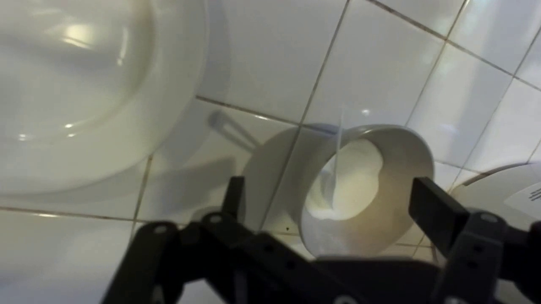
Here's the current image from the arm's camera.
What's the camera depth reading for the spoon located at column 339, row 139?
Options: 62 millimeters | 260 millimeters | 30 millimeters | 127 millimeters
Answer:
260 millimeters
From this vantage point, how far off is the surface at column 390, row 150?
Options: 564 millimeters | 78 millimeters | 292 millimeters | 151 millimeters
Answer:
292 millimeters
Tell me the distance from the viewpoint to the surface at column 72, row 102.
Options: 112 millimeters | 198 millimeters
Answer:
198 millimeters
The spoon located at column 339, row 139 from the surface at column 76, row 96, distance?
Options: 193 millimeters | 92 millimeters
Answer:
193 millimeters
